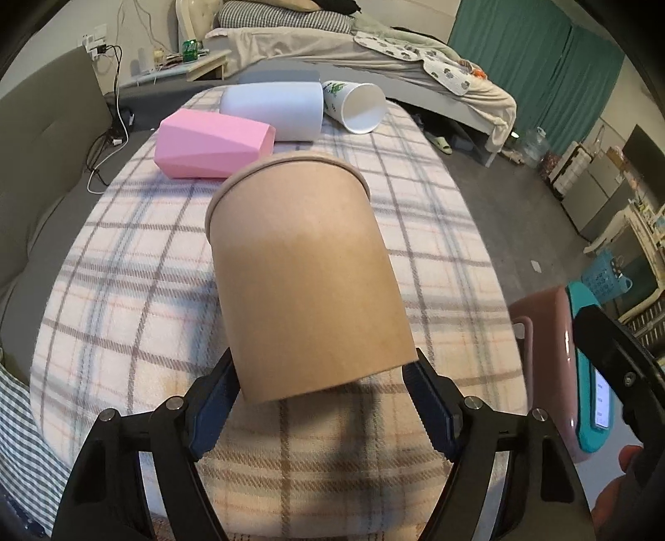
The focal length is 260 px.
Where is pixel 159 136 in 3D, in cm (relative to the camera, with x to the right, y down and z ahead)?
(-13.9, -12.5, 15.7)

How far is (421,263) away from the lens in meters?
0.189

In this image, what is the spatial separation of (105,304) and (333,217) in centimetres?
16.8

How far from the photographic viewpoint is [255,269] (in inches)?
3.29

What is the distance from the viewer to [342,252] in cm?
8.4

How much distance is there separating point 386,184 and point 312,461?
240 millimetres

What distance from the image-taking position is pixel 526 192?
4.806 feet

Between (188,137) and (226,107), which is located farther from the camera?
(226,107)

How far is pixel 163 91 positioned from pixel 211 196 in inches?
30.46

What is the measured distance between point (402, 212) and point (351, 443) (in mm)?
188

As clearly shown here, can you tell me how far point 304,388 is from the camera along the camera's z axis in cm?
7.1

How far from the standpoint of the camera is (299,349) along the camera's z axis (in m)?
0.074

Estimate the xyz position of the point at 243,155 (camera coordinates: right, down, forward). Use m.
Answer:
(-0.062, -0.102, 0.177)

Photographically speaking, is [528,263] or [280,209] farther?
[528,263]

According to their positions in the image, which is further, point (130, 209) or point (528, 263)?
point (528, 263)

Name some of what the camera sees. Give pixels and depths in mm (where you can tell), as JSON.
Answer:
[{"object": "printed paper cup", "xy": [353, 104], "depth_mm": 259}, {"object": "white cup", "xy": [274, 110], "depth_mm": 204}, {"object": "grey sofa", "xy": [46, 137]}, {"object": "brown paper cup", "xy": [304, 275], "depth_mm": 80}, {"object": "plaid blanket", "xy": [416, 258], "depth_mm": 191}, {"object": "pink faceted cup", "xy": [212, 146], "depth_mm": 170}]

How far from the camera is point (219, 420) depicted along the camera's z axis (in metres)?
0.079

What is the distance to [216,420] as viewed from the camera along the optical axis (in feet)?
0.251
